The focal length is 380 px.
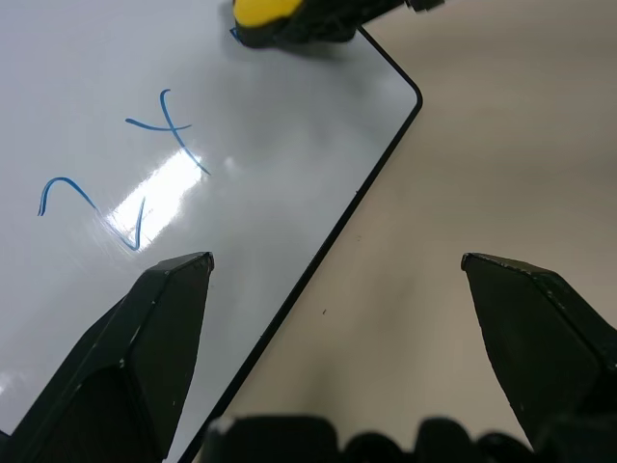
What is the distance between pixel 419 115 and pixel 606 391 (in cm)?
22.2

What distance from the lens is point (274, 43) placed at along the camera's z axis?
0.701ft

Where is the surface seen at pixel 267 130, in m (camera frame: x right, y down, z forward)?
(-0.021, -0.054, 0.200)

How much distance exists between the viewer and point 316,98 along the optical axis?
21.9 centimetres

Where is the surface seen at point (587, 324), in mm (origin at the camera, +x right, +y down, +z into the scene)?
(48, 16, 64)

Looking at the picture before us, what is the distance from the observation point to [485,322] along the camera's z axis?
9.2 cm

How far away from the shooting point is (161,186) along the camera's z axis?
17.0 centimetres

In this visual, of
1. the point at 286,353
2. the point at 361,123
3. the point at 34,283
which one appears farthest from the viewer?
the point at 361,123

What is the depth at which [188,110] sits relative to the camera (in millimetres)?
185

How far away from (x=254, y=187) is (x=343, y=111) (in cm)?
7.8

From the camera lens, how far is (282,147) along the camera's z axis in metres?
0.20

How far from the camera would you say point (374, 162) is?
22.5 cm

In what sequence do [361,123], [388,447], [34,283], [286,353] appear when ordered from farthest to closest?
[361,123] > [286,353] > [34,283] > [388,447]

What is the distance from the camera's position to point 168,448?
0.232 feet

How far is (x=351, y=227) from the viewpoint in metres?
0.21

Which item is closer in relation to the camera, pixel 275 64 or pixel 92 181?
pixel 92 181

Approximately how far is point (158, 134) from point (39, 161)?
0.05m

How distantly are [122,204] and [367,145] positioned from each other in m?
0.14

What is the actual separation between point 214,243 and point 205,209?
0.64 inches

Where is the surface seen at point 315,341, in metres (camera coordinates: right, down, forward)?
(0.004, 0.052, 0.182)

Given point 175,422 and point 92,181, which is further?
point 92,181

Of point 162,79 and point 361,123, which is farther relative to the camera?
point 361,123

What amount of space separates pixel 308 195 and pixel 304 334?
71mm
